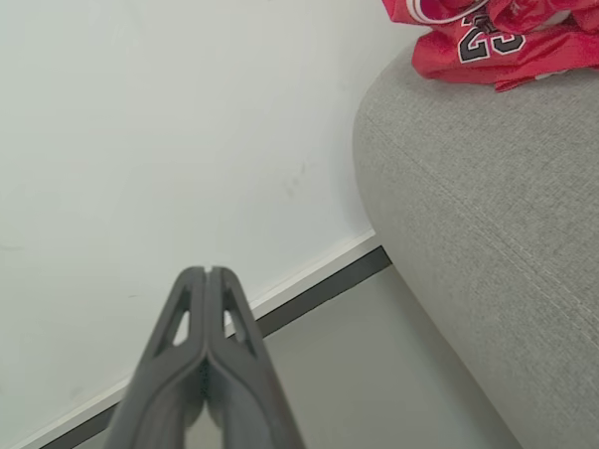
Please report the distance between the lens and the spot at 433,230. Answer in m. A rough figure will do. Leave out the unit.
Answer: 0.33
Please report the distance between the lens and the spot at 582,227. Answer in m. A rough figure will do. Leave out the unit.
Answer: 0.25
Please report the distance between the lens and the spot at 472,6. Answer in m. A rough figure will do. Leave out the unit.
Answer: 0.32
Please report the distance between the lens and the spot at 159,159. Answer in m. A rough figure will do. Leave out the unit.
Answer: 0.58
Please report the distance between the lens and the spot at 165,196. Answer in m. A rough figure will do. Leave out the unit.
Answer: 0.60
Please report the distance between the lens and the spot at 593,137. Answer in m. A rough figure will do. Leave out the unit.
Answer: 0.26
